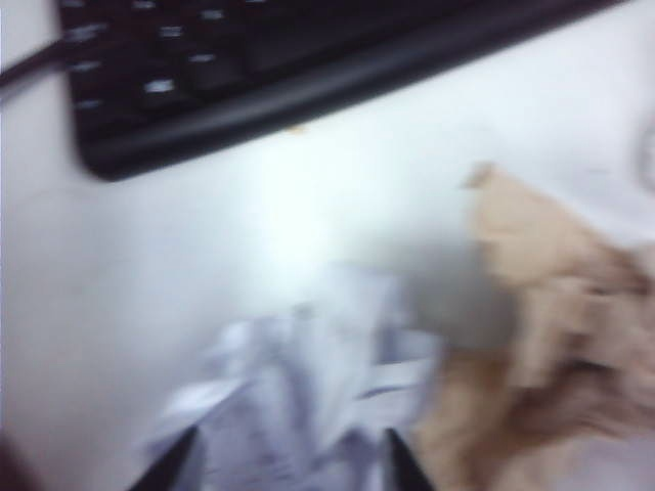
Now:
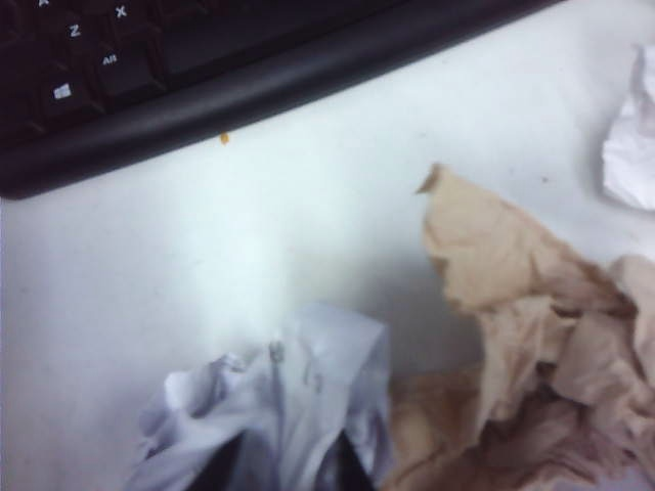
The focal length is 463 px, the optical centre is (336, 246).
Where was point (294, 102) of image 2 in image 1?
[360, 98]
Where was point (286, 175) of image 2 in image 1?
[351, 163]
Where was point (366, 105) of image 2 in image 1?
[426, 102]
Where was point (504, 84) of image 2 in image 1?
[555, 84]
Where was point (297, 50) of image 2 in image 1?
[366, 52]
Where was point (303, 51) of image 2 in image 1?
[371, 53]
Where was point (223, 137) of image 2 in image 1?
[296, 130]
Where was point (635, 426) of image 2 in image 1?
out of view
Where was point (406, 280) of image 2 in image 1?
[459, 258]
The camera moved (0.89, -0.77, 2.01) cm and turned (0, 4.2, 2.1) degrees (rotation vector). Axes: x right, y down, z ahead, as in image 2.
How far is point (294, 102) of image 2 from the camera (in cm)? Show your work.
In image 1: (360, 98)
Lens distortion: small
With the camera's turn undone = (360, 98) rotated by (0, -4.2, -2.1) degrees = (321, 98)
Disparity in x = 321 − 294 = 27 px
Pixels from centre = 321 − 336 = -15 px
Depth = (focal length × move right − pixels from centre × move ahead) ÷ disparity = (463 × 0.89 − (-15) × 2.01) ÷ 27 = (412.07 − (-30.15)) ÷ 27 = 442.22 ÷ 27 = 16.4 cm
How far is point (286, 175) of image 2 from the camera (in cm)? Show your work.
In image 1: (351, 163)
Lens distortion: small
With the camera's turn undone = (351, 163) rotated by (0, -4.2, -2.1) degrees = (314, 163)
Disparity in x = 314 − 286 = 28 px
Pixels from centre = 314 − 336 = -22 px
Depth = (focal length × move right − pixels from centre × move ahead) ÷ disparity = (463 × 0.89 − (-22) × 2.01) ÷ 28 = (412.07 − (-44.22)) ÷ 28 = 456.29 ÷ 28 = 16.3 cm
